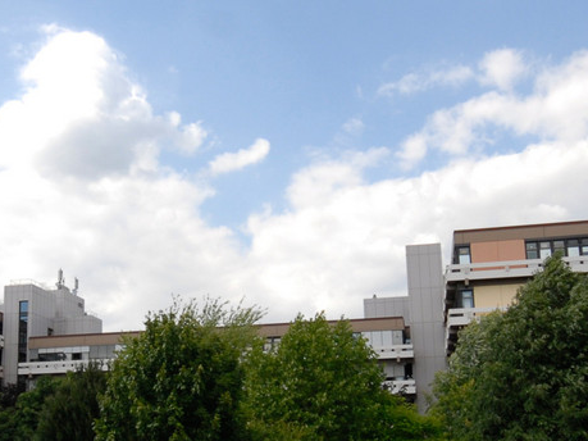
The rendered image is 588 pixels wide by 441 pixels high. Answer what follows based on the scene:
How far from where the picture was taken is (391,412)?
4400 centimetres

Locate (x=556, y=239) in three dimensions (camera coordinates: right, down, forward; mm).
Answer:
(15833, 1126, 60005)

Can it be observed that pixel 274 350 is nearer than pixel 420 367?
Yes

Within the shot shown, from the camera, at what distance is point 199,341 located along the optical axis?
93.1ft

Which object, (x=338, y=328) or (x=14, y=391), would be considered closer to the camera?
(x=338, y=328)

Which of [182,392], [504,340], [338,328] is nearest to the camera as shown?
[182,392]

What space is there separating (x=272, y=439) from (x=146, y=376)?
7844mm

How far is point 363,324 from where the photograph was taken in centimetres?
7047

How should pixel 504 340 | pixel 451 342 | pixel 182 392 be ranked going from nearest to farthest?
pixel 182 392, pixel 504 340, pixel 451 342

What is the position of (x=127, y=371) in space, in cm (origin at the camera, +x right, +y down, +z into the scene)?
(-493, 446, 2804)

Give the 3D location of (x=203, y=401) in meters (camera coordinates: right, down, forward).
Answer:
(-2.60, 5.18, 27.24)

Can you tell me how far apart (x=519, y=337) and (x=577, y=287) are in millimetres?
2772

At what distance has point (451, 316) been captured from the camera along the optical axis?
60.1 m

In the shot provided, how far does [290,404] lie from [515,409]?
9.47 m

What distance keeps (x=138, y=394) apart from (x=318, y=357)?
15.0 meters

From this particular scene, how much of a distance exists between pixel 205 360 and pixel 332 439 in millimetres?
13855

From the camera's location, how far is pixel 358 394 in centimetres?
4107

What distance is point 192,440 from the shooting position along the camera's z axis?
2666cm

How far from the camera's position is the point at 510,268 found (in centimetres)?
5937

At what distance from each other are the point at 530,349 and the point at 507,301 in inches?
971

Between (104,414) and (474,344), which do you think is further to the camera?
(474,344)

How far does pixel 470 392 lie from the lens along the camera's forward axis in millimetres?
38058

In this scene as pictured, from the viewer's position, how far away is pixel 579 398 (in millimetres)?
34341
